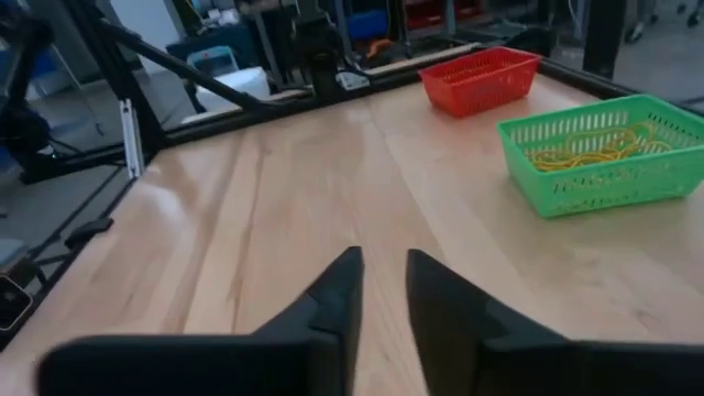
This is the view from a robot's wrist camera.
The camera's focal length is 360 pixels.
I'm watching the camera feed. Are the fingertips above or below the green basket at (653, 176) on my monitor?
In the picture, the fingertips are below the green basket at (653, 176).
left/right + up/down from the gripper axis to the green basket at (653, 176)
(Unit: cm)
Move the gripper 23.2 centimetres right and 2.7 centimetres down.
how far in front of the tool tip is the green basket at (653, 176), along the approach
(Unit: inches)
7.1 inches or so.
